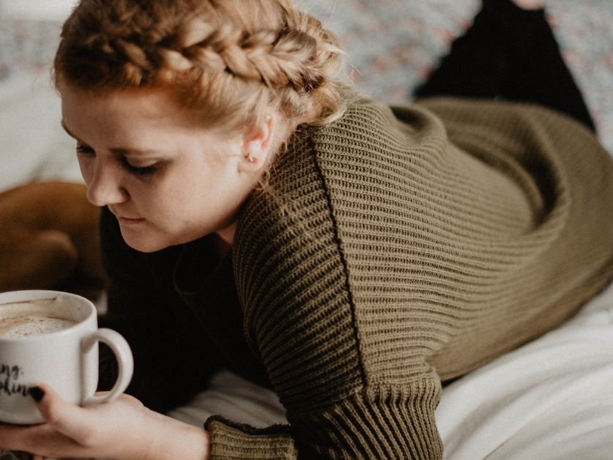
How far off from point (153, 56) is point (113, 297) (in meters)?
0.50

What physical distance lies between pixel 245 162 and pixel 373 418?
293 millimetres

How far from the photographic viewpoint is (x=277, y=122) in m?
0.69

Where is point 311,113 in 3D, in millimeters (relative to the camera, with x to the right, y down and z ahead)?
(6, -130, 716)

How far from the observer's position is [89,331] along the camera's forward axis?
54cm

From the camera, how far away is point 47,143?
5.15ft

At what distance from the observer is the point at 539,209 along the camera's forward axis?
3.63 feet

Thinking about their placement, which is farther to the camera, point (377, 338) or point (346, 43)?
point (346, 43)

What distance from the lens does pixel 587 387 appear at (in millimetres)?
806

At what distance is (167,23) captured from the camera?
57 centimetres

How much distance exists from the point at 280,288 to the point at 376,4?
1622mm

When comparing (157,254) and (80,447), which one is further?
(157,254)

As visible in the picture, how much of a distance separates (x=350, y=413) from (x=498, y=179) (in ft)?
1.91

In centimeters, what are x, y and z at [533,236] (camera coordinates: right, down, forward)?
(35, 1, 98)

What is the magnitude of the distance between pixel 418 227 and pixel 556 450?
0.29 m

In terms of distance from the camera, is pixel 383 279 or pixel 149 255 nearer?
pixel 383 279

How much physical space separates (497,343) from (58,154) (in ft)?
3.64

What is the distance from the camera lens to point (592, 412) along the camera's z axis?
762 millimetres

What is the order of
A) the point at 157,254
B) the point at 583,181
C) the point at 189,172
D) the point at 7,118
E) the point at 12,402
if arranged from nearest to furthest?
the point at 12,402 → the point at 189,172 → the point at 157,254 → the point at 583,181 → the point at 7,118

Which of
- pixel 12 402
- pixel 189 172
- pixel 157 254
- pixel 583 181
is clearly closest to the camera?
pixel 12 402

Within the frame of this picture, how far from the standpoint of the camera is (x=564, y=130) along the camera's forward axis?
1327 millimetres

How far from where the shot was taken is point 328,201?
26.2 inches

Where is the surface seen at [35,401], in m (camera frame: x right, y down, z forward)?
(-0.22, 0.14, 0.52)
